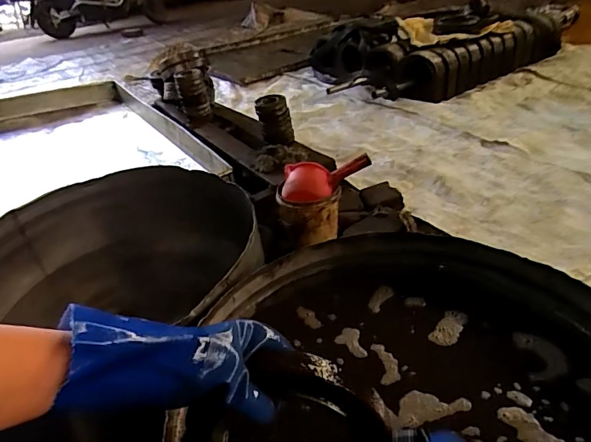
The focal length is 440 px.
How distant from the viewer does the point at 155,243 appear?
1.103 meters

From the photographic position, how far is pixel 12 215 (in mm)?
953

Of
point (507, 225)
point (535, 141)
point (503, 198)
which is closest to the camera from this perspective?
point (507, 225)

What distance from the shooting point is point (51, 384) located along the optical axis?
34.8 centimetres

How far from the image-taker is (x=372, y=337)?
0.638 metres

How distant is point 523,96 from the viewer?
216.6 centimetres

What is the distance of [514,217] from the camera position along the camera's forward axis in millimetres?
1384

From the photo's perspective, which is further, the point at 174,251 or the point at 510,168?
the point at 510,168

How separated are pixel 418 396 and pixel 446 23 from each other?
2.262 meters

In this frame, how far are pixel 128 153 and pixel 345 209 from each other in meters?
0.986

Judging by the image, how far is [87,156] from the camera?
197.6cm

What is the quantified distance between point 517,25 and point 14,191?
261.8cm

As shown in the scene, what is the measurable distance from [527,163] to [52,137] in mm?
2058

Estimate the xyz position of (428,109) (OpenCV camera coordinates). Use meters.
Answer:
(0.631, -0.530, 2.084)

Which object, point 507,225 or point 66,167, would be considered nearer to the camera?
point 507,225

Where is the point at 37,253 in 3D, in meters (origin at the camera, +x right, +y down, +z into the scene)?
(-0.584, 0.073, 0.993)

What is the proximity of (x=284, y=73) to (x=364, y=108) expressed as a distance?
76.0cm

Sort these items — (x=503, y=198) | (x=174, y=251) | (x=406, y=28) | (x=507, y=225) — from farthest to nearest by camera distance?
(x=406, y=28)
(x=503, y=198)
(x=507, y=225)
(x=174, y=251)

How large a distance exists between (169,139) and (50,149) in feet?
2.188

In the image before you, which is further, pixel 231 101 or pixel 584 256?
pixel 231 101

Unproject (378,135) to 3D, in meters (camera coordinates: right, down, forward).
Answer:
(0.365, -0.374, 1.927)

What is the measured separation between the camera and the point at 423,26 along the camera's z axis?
7.755 ft

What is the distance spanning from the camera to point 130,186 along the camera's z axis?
107.3 cm
